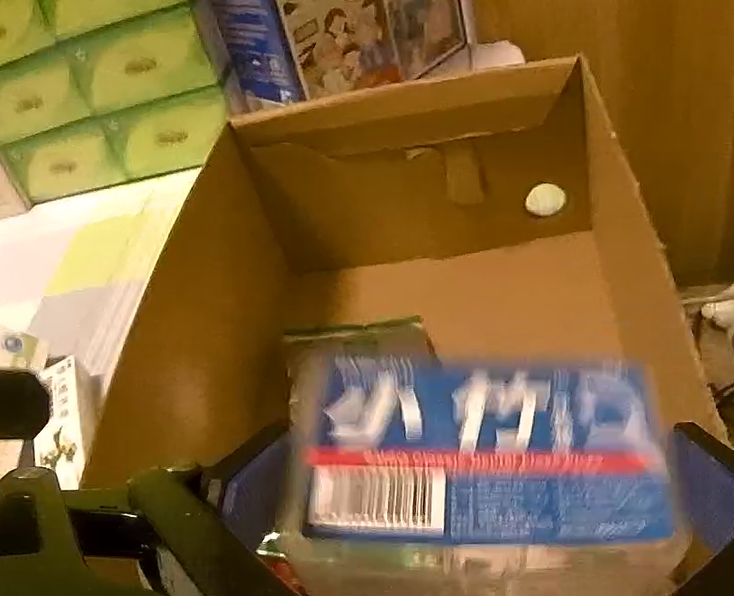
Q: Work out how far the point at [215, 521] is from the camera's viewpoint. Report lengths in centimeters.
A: Around 8.4 centimeters.
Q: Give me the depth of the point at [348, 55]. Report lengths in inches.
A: Somewhere near 21.9 inches.
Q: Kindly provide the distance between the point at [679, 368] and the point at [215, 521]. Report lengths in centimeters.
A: Looks like 17.2 centimeters.
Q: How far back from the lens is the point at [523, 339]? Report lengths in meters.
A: Estimated at 0.381 meters.
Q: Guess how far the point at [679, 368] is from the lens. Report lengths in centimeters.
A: About 20.5 centimeters from the camera.
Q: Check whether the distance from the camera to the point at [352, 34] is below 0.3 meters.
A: nope
